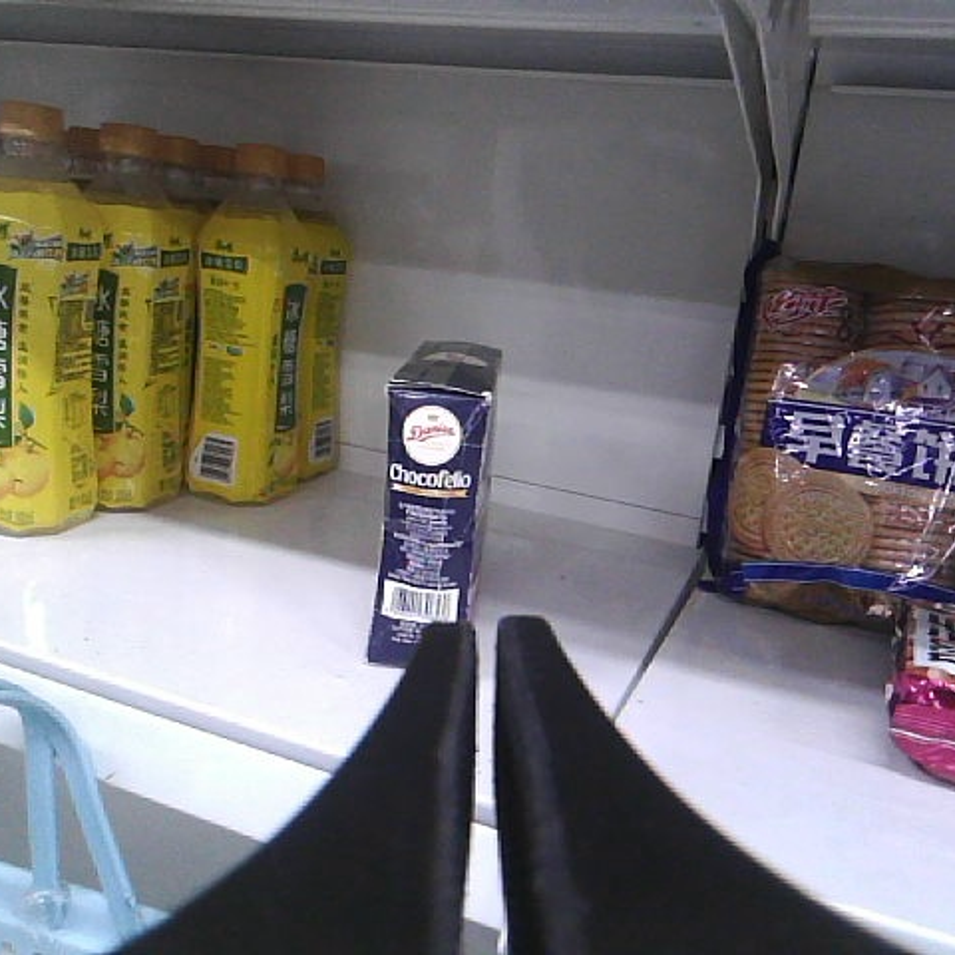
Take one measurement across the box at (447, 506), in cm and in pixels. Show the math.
Real size ≈ 4.0 cm
Endpoints: (387, 501), (484, 510)
Apparent size = √((484 − 387)² + (510 − 501)²) = 97 px
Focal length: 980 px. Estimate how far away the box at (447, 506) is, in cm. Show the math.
Depth = focal length × real size / apparent size = 980 × 4.0 / 97 = 40.4 cm
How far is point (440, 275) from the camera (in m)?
0.664
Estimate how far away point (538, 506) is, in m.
0.666
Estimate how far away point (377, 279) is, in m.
0.680
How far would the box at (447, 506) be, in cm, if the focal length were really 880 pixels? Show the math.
Depth = focal length × real size / apparent size = 880 × 4.0 / 97 = 36.3 cm
